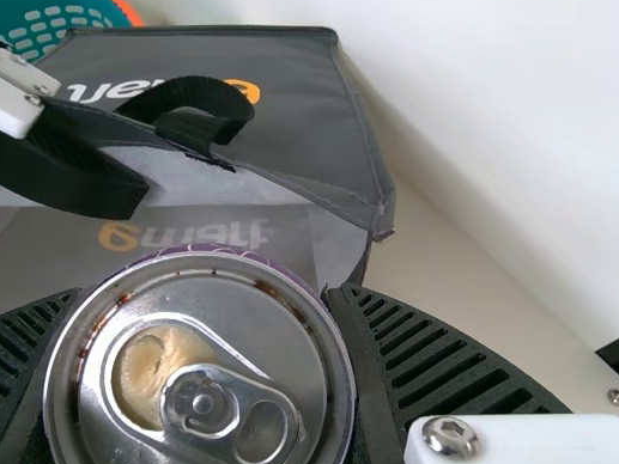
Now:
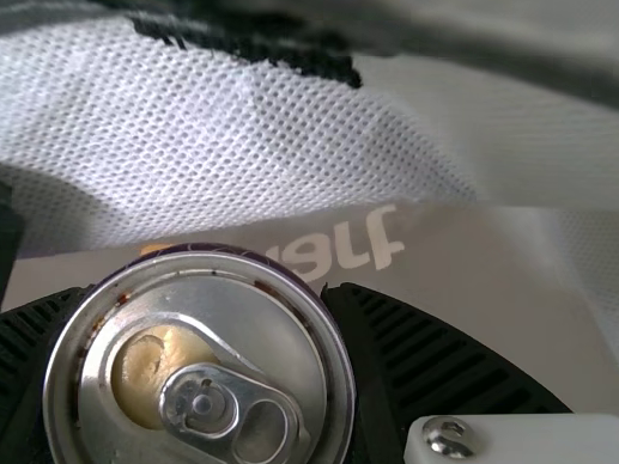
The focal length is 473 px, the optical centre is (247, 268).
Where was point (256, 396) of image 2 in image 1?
moved
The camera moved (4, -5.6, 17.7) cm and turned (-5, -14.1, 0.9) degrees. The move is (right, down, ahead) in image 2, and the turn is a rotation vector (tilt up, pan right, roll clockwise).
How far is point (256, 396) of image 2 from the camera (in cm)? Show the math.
Same point in image 1: it moved, so can't triangulate
Estimated depth: about 8.2 cm
